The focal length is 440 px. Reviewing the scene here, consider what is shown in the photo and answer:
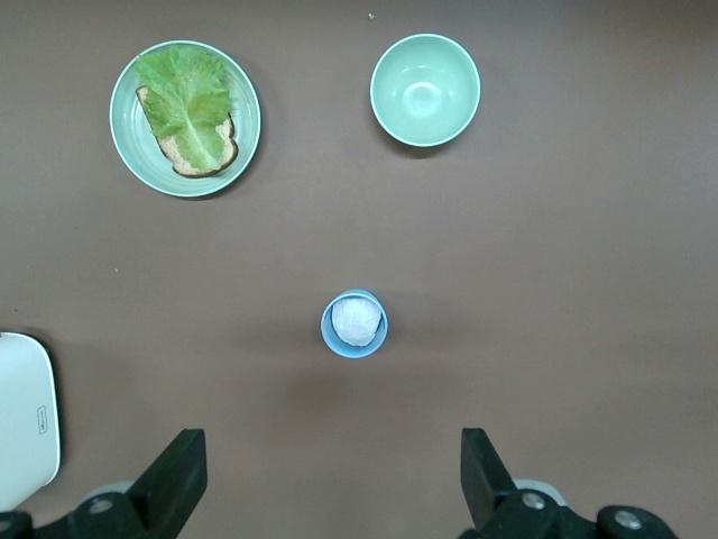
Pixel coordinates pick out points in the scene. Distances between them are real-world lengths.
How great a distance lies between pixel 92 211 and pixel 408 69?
475mm

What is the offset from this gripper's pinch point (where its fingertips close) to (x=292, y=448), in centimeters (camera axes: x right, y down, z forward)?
(-9.4, 19.6, 47.7)

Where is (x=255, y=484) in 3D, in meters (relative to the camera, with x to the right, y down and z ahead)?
(-0.161, 0.316, 0.649)

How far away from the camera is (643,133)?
22.96 inches

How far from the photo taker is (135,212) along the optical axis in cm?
60.4

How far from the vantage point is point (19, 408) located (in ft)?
1.829

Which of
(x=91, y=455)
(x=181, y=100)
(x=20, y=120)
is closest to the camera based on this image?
(x=181, y=100)

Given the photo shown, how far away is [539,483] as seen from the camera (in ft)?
2.001

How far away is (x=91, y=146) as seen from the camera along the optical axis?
0.594 metres

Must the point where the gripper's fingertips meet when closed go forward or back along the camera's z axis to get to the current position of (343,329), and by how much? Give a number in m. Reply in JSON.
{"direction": "forward", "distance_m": 0.402}

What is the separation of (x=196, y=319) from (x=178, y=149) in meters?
0.234

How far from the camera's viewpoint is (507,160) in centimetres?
59.0

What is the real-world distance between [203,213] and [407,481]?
0.489m

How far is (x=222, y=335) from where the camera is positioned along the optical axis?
62.3cm

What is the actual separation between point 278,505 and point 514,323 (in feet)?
1.453

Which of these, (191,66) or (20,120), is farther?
(20,120)

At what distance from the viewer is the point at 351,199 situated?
0.599 m

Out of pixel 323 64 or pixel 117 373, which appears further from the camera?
pixel 117 373

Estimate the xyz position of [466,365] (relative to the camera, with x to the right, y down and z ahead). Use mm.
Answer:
(149, 131, 624)

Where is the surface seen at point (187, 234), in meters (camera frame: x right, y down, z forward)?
(-0.244, -0.056, 0.607)

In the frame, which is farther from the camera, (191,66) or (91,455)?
(91,455)

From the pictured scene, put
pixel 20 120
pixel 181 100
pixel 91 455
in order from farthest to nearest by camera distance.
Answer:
pixel 91 455, pixel 20 120, pixel 181 100

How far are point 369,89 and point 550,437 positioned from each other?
0.559 metres

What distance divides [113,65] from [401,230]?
448 millimetres

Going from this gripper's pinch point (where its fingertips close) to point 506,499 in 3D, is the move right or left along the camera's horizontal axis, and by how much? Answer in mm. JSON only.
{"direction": "right", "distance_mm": 47}

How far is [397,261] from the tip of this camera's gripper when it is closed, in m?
0.455

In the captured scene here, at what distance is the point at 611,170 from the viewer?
58.9cm
